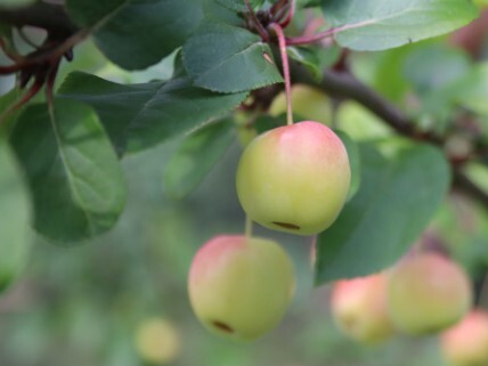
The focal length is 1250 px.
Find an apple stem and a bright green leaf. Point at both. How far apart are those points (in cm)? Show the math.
Apple stem: pixel (284, 70), depth ≈ 31.2 cm
Bright green leaf: pixel (70, 171), depth ≈ 29.8 cm
Offset across the image ≈ 5.6 cm
Depth offset = 31.2 - 29.8 = 1.4 cm
Total distance = √(offset across the image² + depth offset²) = √(5.6² + 1.4²) = 5.8 cm
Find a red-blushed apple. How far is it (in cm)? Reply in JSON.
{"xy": [294, 178], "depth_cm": 30.0}
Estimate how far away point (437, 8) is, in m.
0.32
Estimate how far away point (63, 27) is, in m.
0.30
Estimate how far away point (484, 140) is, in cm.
44.7
